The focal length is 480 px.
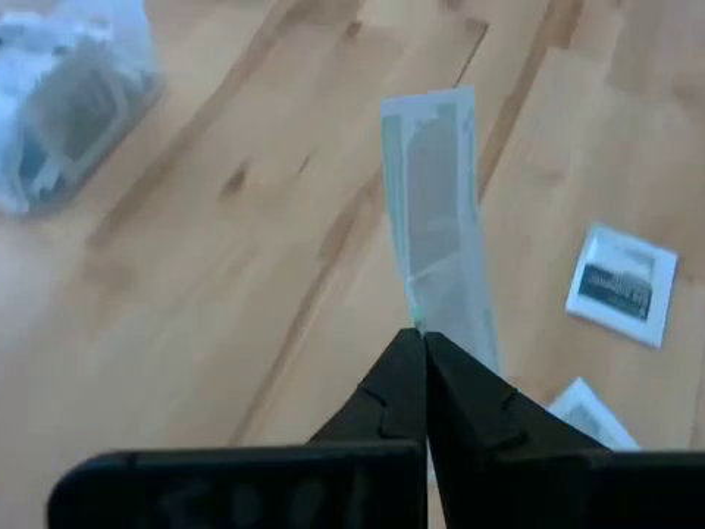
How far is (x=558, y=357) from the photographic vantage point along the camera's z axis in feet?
0.727

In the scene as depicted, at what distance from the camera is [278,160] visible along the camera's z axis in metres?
0.273

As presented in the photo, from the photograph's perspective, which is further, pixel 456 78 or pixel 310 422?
pixel 456 78

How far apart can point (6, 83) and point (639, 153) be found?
344mm

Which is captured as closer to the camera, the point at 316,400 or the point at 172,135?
the point at 316,400

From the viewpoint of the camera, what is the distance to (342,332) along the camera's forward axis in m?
0.227

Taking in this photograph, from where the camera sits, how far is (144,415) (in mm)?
210

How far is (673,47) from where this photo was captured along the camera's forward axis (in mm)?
324

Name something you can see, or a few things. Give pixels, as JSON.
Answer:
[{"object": "greenish strip packet", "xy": [435, 221]}]

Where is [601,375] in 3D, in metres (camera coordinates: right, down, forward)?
(0.119, 0.053, 0.218)

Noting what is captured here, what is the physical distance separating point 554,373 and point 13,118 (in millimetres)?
277

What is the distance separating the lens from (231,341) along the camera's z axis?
226 mm

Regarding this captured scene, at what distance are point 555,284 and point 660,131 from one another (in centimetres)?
13.9

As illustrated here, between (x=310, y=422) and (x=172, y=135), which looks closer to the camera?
(x=310, y=422)

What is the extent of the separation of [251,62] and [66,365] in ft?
0.675

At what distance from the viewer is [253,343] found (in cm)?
22.5

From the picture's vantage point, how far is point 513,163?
0.275 metres

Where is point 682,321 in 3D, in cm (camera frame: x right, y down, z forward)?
(16.8, 2.9, 23.0)
